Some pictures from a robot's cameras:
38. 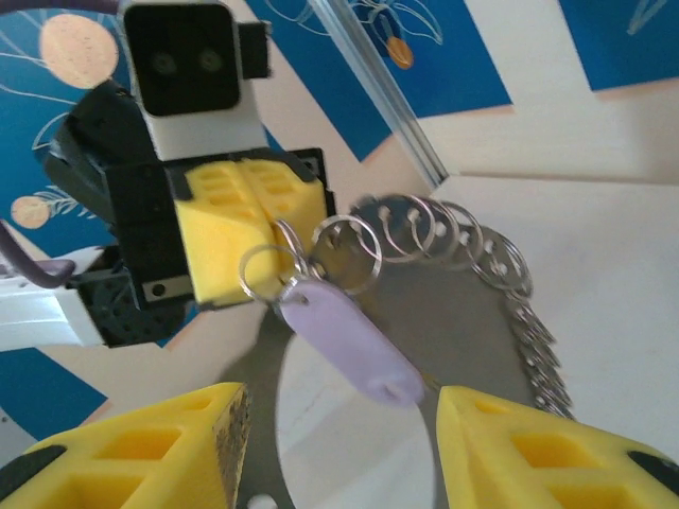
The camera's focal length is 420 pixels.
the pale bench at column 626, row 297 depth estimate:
17 in.
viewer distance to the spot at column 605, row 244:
19 in.
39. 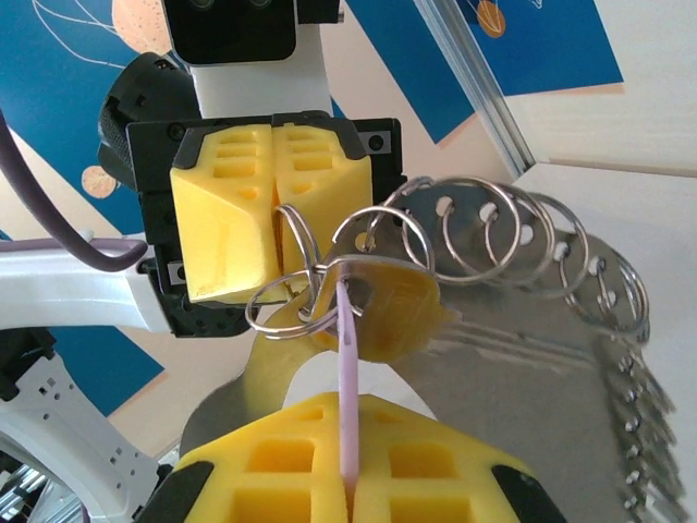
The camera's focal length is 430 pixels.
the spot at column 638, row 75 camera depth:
20 in.
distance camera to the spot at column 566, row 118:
26 in.
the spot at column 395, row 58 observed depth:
29 in.
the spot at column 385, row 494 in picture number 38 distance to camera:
17 in.
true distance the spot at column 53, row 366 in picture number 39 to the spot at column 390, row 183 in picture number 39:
15 in.
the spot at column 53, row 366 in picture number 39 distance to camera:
16 in.
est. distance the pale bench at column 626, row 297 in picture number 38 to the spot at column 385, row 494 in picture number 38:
13 in.
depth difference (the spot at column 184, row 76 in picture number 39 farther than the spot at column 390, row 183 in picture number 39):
2 in.
